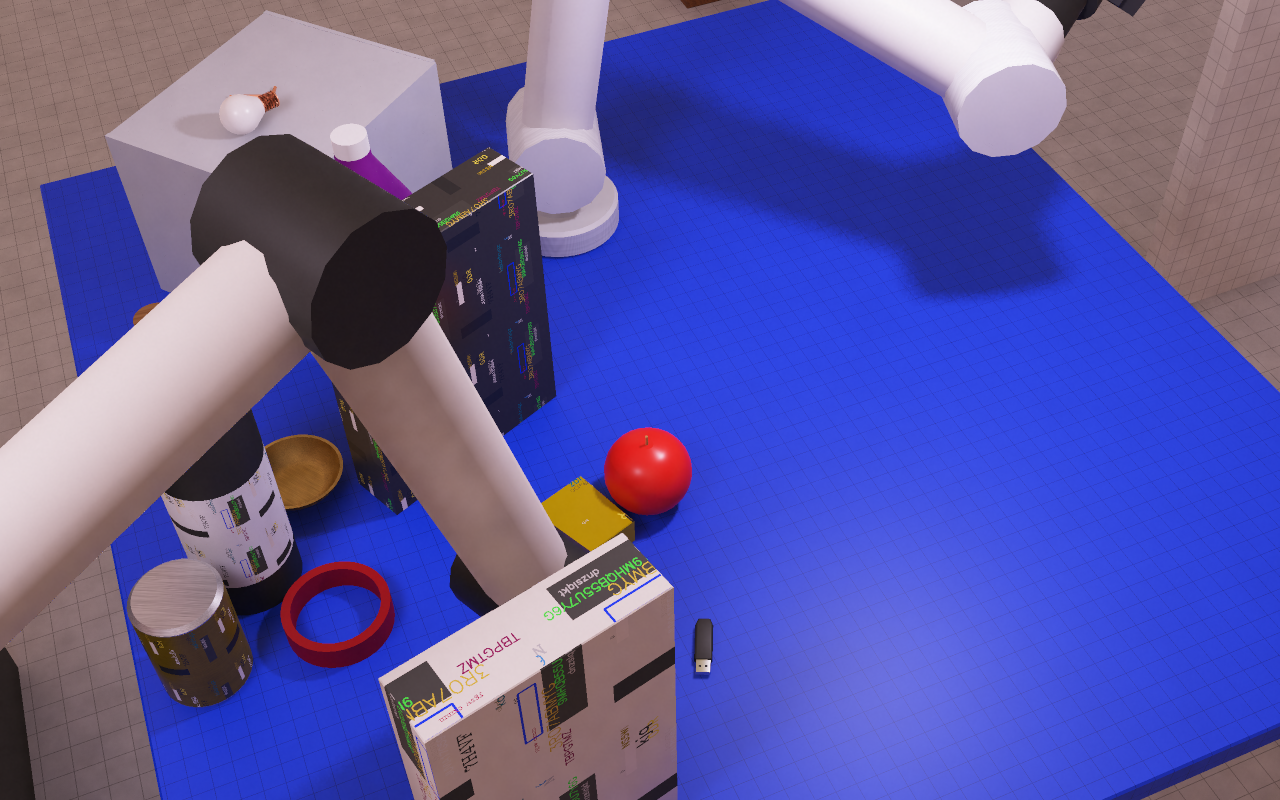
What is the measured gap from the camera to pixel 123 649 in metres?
2.204

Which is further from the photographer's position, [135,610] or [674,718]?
[135,610]

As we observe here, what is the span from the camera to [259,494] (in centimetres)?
113.8

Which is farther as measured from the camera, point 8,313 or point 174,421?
point 8,313

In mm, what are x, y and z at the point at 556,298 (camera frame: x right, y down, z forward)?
(-87, -106, 1482)

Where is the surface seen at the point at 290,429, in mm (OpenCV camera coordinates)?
(-336, 28, 1365)

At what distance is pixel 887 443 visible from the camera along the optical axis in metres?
1.331

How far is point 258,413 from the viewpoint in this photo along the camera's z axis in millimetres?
1381

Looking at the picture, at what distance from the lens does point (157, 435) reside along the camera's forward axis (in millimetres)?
642

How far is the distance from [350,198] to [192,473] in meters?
0.488

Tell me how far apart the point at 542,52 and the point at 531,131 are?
0.300 ft

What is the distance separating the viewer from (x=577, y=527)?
1237 mm

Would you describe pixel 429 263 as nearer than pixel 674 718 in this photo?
Yes

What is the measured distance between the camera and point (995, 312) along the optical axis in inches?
57.04

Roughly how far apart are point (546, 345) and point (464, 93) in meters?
0.540

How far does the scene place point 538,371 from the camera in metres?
1.340

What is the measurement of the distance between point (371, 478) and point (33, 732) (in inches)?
44.78
